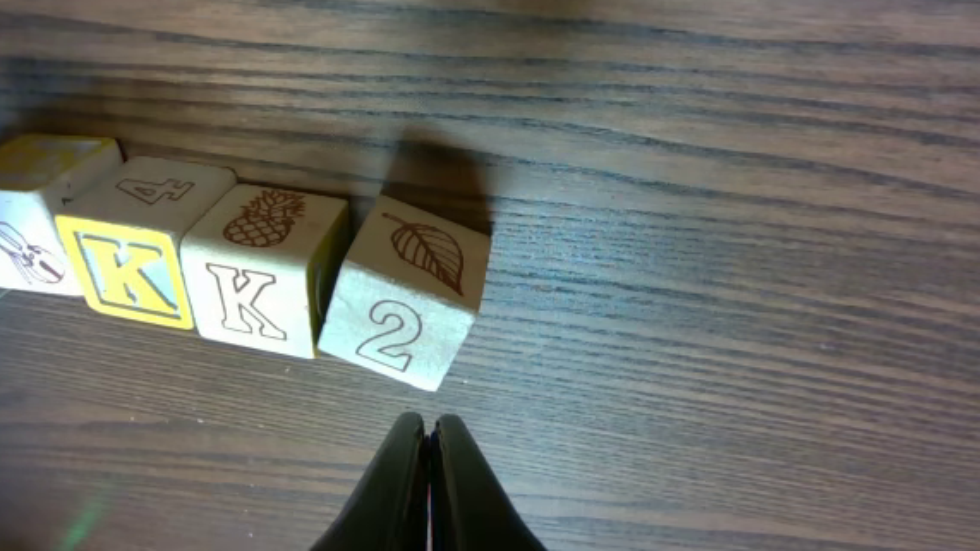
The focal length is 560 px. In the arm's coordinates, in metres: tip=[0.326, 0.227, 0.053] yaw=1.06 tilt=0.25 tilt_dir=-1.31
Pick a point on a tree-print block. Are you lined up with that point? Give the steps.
Tree-print block: at (409, 285)
Where the gripper would land: (450, 328)
Error right in the picture ≈ -0.010 m
Error up in the picture ≈ 0.009 m
Picture right, in the arm's axes = (cos(yaw), sin(yaw)) = (cos(1.06), sin(1.06)) = (0.489, 0.872)
Picture up, in the arm's axes = (-sin(yaw), cos(yaw)) = (-0.872, 0.489)
Move = error right × picture right + error up × picture up = -0.010 × (0.489, 0.872) + 0.009 × (-0.872, 0.489) = (-0.013, -0.004) m
Target = tip + move = (0.326, 0.227) + (-0.013, -0.004) = (0.313, 0.223) m
Length of the move = √((-0.013)² + (-0.004)²) = 0.014 m
Lined up (within 0.02 m)? 0.014 < 0.02, so yes
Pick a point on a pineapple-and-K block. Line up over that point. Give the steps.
Pineapple-and-K block: at (265, 244)
Where the gripper would land: (450, 328)
Error right in the picture ≈ -0.042 m
Error up in the picture ≈ 0.012 m
Picture right, in the arm's axes = (cos(yaw), sin(yaw)) = (cos(1.06), sin(1.06)) = (0.489, 0.872)
Picture up, in the arm's axes = (-sin(yaw), cos(yaw)) = (-0.872, 0.489)
Move = error right × picture right + error up × picture up = -0.042 × (0.489, 0.872) + 0.012 × (-0.872, 0.489) = (-0.031, -0.031) m
Target = tip + move = (0.326, 0.227) + (-0.031, -0.031) = (0.295, 0.196) m
Length of the move = √((-0.031)² + (-0.031)²) = 0.044 m
Lined up already (within 0.02 m)? 0.044 ≥ 0.02, so no
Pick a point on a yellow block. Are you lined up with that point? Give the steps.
Yellow block: at (124, 258)
Where the gripper would land: (450, 328)
Error right in the picture ≈ -0.076 m
Error up in the picture ≈ 0.007 m
Picture right, in the arm's axes = (cos(yaw), sin(yaw)) = (cos(1.06), sin(1.06)) = (0.489, 0.872)
Picture up, in the arm's axes = (-sin(yaw), cos(yaw)) = (-0.872, 0.489)
Move = error right × picture right + error up × picture up = -0.076 × (0.489, 0.872) + 0.007 × (-0.872, 0.489) = (-0.043, -0.063) m
Target = tip + move = (0.326, 0.227) + (-0.043, -0.063) = (0.283, 0.164) m
Length of the move = √((-0.043)² + (-0.063)²) = 0.076 m
Lined up (within 0.02 m)? 0.076 ≥ 0.02, so no
